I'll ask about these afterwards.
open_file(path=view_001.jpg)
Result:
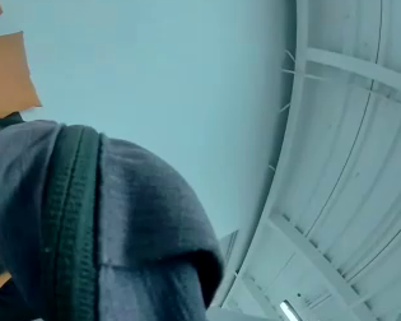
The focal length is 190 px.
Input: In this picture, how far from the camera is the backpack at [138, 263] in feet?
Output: 0.2 ft
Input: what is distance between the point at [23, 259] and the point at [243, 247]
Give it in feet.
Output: 12.3 ft
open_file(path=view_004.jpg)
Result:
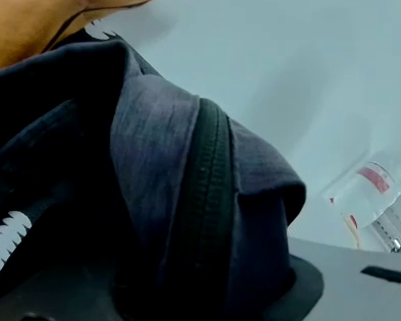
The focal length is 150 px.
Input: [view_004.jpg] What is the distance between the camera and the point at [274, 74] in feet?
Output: 1.0 ft
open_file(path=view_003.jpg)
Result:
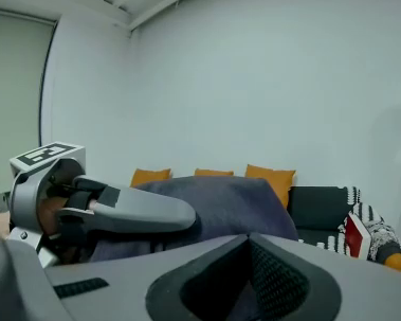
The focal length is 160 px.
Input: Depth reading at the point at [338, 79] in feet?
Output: 2.6 ft
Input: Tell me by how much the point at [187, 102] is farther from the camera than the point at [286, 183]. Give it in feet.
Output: 2.1 ft
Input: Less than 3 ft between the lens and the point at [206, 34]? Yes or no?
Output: no
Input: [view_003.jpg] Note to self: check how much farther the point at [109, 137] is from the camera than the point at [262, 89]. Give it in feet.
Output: 2.7 ft
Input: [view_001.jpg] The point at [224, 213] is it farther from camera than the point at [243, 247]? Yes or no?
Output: no
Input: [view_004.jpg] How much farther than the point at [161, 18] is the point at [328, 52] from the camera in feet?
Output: 0.2 ft
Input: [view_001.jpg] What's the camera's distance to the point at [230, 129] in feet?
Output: 5.8 ft
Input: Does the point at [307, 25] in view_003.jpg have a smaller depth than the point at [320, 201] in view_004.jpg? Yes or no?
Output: no
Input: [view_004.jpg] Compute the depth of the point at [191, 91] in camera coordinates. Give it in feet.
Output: 1.0 ft
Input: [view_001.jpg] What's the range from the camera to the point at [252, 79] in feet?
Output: 5.5 ft
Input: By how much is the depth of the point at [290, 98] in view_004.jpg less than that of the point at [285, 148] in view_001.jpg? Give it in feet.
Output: 5.7 ft
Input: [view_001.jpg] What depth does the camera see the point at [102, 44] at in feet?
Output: 3.0 ft
